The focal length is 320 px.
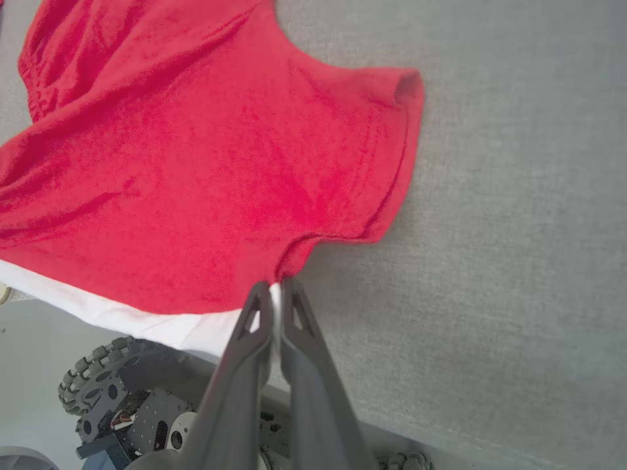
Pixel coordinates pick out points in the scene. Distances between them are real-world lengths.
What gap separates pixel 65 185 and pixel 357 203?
7.63 inches

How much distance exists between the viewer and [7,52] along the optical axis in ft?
1.11

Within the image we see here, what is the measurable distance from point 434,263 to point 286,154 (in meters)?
0.09

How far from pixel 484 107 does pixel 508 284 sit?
72 millimetres

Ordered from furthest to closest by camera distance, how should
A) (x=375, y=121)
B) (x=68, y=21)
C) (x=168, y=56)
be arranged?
(x=68, y=21), (x=168, y=56), (x=375, y=121)

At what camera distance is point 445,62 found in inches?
5.94

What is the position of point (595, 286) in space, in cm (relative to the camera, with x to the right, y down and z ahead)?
(10.1, 1.9, 12.4)

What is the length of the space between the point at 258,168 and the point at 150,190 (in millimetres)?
75

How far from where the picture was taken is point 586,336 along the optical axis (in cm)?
12.4

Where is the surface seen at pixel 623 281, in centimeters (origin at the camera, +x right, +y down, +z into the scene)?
(10.8, 1.6, 12.2)

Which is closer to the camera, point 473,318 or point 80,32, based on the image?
point 473,318

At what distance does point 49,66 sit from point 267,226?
0.22 meters

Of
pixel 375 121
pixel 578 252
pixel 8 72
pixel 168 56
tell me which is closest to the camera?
pixel 578 252

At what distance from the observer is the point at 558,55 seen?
136mm

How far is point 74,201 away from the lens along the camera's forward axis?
19.8 centimetres

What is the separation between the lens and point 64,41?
220 mm

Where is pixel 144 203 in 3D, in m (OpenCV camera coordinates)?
(-0.108, -0.020, 0.196)

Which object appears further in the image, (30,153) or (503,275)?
(30,153)

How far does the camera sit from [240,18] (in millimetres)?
185

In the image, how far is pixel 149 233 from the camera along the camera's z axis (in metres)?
0.19

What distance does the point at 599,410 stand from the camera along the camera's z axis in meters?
0.12

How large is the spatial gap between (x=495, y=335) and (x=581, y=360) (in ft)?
0.09

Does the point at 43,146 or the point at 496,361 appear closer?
the point at 496,361
